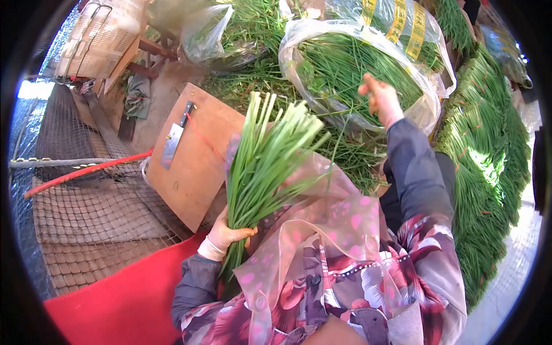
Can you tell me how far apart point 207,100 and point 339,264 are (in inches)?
23.34

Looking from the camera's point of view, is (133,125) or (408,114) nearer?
(408,114)

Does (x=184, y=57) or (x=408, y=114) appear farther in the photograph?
(x=184, y=57)

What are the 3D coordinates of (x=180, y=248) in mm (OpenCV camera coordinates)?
(-326, 257, 483)

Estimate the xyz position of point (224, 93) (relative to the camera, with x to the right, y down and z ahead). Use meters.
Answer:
(-0.219, -0.322, 0.654)

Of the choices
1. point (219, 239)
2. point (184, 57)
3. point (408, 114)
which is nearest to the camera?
point (219, 239)

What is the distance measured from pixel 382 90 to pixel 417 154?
5.64 inches

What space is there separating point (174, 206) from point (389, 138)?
28.25 inches

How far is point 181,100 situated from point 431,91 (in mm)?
912

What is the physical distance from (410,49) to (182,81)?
3.987ft

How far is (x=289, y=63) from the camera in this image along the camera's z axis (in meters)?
0.519

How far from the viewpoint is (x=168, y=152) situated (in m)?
0.572

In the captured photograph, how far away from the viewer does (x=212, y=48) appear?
45.3 cm

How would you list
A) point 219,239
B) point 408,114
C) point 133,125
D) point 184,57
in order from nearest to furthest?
point 219,239 < point 408,114 < point 184,57 < point 133,125

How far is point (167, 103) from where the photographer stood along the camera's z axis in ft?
2.952

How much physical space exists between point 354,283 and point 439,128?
891mm

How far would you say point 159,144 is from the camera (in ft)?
1.951

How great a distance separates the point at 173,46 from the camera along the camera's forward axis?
0.910 m

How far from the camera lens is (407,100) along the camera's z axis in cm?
49.3

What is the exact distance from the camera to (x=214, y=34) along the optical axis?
437 mm

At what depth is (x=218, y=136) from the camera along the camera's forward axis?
1.745 ft

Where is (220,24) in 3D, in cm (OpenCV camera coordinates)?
(-19.9, -50.7, 42.5)

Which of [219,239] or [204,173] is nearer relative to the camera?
[219,239]
